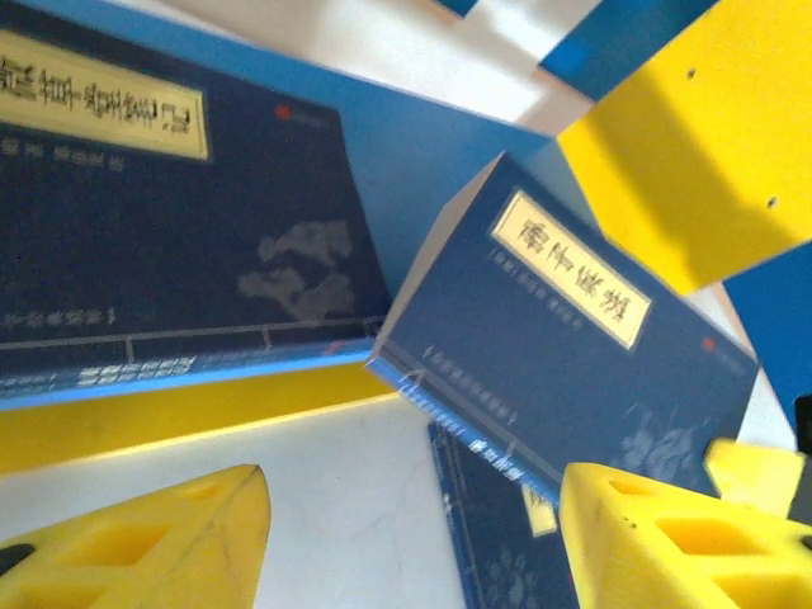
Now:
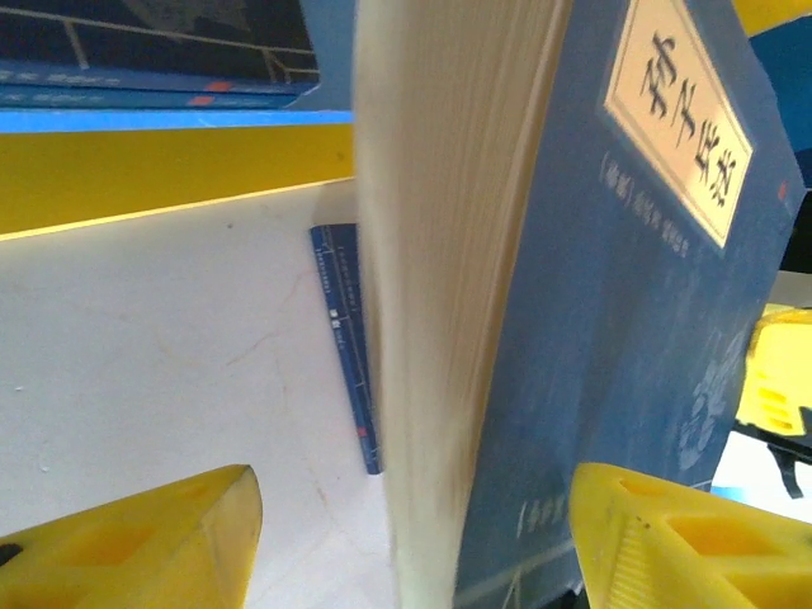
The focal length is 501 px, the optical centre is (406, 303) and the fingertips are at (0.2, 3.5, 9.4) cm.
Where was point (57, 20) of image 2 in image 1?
[260, 330]
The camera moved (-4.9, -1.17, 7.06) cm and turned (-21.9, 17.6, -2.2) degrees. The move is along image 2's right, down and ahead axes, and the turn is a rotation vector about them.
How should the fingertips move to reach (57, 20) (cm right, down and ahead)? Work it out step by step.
In image 1: (260, 330)
Lens distortion: small
With the camera's turn undone = (260, 330) rotated by (21.9, -17.6, 2.2) degrees = (55, 108)
Disparity in y = 108 - 20 = 88 px
Pixels from centre = 108 - 303 = -195 px
Depth = (focal length × move down - pixels from centre × move ahead) / disparity = (501 × (-1.17) - (-195) × 7.06) / 88 = (-586.17 - (-1376.7)) / 88 = 790.53 / 88 = 9.0 cm
Right of the camera ≈ -6.4 cm
Down from the camera ≈ -5.2 cm
Offset = (right, down, depth) - fingertips = (-6.4, -5.2, 9.0) - (0.2, 3.5, 9.4) = (-6.6, -8.7, -0.4) cm
Between the fingers? no
